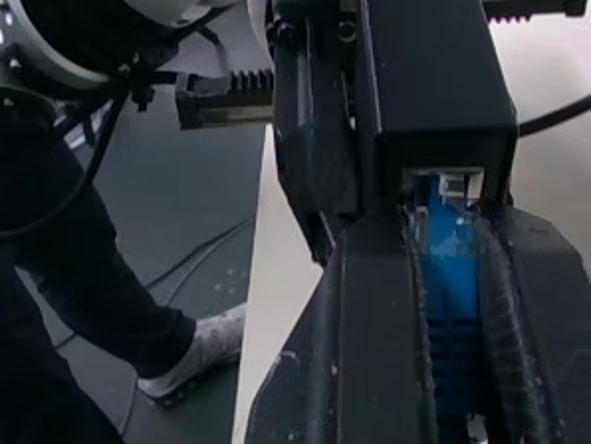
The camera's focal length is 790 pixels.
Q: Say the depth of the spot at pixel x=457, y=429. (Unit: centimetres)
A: Around 7.9 cm.
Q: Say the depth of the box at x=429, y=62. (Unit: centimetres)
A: Around 10.8 cm.
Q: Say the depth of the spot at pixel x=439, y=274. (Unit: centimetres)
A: Around 8.2 cm.
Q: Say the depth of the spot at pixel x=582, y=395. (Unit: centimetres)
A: Around 6.2 cm.
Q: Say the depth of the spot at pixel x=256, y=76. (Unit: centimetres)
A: Around 19.7 cm.
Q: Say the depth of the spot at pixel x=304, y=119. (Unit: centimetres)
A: Around 14.8 cm.
